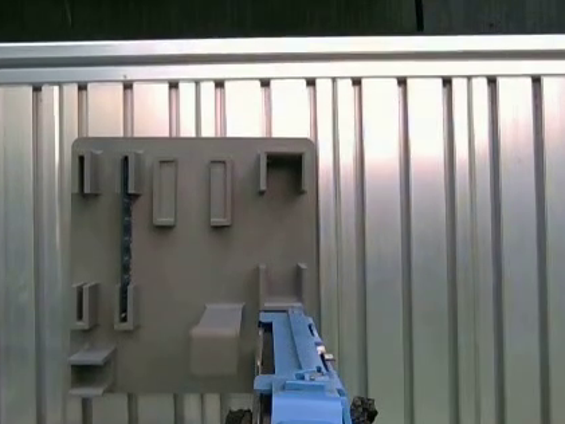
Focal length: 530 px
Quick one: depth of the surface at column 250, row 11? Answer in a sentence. The distance between the lens and the surface at column 250, row 11 is 123.8 cm.
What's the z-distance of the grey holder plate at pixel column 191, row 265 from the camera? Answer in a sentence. The grey holder plate at pixel column 191, row 265 sits 44.3 cm from the camera.
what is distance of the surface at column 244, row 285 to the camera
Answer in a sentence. The z-distance from the camera to the surface at column 244, row 285 is 44.5 cm.
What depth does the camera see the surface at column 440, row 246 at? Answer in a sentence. Relative to the camera, the surface at column 440, row 246 sits at a depth of 46.2 cm.
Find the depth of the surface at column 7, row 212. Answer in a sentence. The camera is separated from the surface at column 7, row 212 by 44.5 cm.
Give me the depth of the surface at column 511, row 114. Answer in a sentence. From the lens, the surface at column 511, row 114 is about 46.6 cm away.
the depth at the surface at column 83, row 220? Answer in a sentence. Seen from the camera, the surface at column 83, row 220 lies at a depth of 44.0 cm.
